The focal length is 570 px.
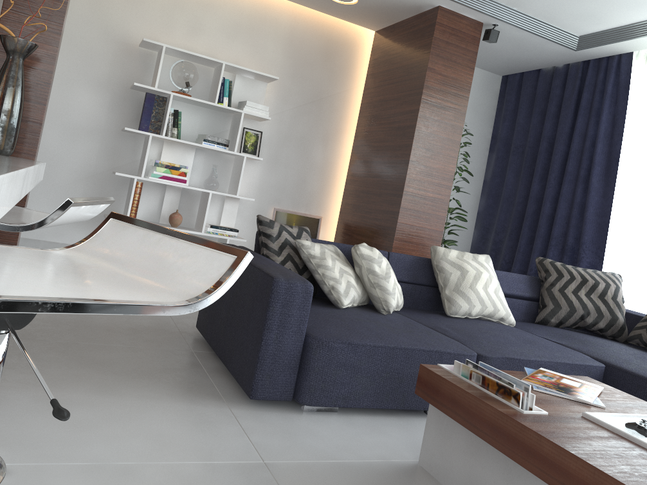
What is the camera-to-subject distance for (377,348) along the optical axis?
2.32 m

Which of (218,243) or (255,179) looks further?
(255,179)

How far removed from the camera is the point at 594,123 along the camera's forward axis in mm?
4911

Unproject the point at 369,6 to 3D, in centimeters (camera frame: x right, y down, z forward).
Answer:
(39, -201, 471)

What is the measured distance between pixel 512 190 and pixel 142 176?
3.56 meters

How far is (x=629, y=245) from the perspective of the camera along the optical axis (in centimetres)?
453

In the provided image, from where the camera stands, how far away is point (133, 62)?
460cm

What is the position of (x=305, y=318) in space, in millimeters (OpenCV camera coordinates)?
(-71, 290, 2228)

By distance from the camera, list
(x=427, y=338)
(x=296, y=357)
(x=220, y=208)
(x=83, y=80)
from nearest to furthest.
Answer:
1. (x=296, y=357)
2. (x=427, y=338)
3. (x=83, y=80)
4. (x=220, y=208)

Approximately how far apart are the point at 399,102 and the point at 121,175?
7.89 feet

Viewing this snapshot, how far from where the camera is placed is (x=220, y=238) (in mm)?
5017

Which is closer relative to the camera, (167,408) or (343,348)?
(167,408)

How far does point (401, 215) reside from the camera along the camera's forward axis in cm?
451

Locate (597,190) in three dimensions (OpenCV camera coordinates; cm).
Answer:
(233, -45, 480)

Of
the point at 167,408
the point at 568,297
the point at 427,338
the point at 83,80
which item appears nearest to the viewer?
the point at 167,408

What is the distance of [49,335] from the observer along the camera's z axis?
2.56 metres

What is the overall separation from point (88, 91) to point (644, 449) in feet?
14.4

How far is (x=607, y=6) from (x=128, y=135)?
3.78 metres

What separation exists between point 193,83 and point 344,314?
2.78 m

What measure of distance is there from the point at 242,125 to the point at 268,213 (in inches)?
33.3

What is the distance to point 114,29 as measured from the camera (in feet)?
14.8

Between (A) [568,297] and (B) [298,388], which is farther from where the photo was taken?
(A) [568,297]

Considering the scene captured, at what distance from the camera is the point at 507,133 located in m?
5.86
